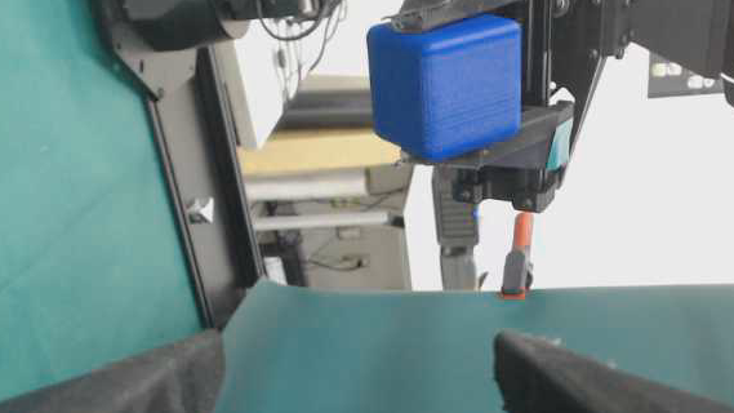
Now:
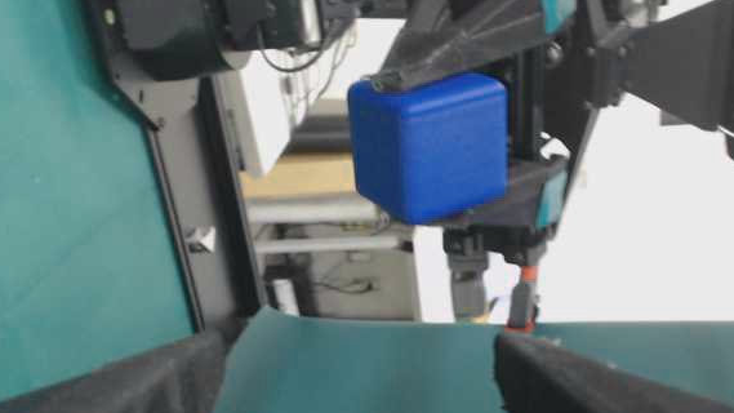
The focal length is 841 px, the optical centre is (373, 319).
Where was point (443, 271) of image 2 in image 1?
[433, 245]
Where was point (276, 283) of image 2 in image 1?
[267, 261]
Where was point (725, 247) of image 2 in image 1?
[712, 219]
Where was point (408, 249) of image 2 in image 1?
[398, 224]
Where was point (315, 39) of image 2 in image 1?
[312, 9]
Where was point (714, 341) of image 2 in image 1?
[706, 303]
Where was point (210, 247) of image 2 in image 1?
[209, 217]
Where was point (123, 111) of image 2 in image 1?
[123, 81]
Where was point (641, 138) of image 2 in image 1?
[628, 112]
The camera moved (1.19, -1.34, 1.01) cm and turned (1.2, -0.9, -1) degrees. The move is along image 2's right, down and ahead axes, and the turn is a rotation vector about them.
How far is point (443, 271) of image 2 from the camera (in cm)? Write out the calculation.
In image 1: (433, 245)
Lens distortion: small
Corrected for the turn = (433, 245) rotated by (-1.2, 0.9, 1) degrees = (447, 264)
Parallax in y = 264 - 271 = -7 px, too small to triangulate
Estimated depth ≈ 198.6 cm
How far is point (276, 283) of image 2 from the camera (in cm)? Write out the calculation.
In image 1: (267, 261)
Lens distortion: small
Corrected for the turn = (267, 261) rotated by (-1.2, 0.9, 1) degrees = (281, 277)
Parallax in y = 277 - 283 = -6 px, too small to triangulate
Estimated depth ≈ 210.1 cm
